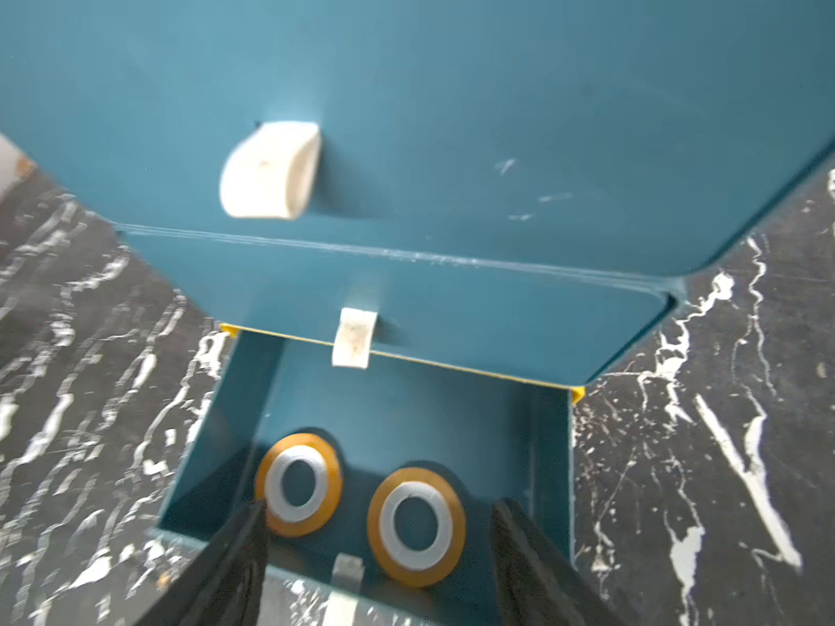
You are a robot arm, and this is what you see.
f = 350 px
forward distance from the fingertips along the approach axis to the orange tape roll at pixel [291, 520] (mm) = 77
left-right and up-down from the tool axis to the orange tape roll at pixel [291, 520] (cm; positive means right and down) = [-5, 11]
